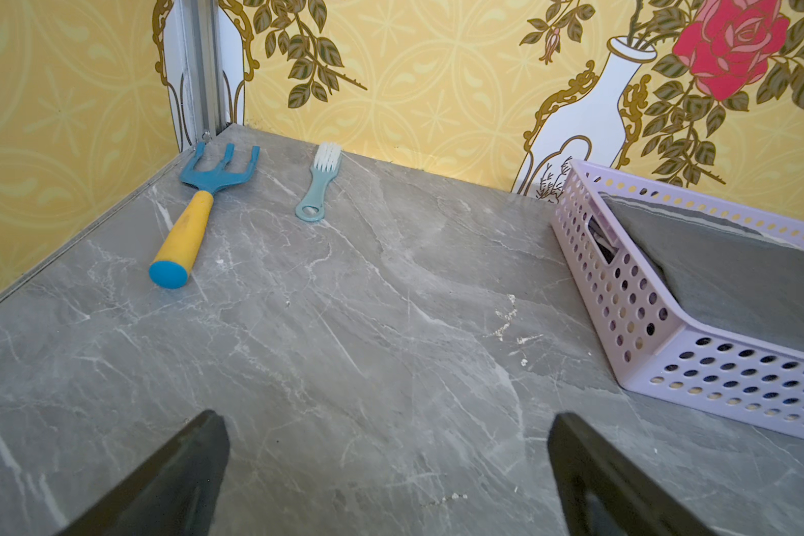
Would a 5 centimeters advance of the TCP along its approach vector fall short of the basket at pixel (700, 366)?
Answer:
yep
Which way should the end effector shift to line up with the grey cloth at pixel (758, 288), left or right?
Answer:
right
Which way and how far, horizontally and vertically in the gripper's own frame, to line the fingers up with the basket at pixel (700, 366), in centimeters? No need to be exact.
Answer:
right: 22 centimeters and down: 10 centimeters
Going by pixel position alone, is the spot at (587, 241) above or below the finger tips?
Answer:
above
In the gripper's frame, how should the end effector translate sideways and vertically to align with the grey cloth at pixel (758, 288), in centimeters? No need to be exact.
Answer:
right: 34 centimeters and down: 9 centimeters
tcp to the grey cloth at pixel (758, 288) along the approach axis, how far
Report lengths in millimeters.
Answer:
192 millimeters
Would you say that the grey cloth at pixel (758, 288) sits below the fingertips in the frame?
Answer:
nope
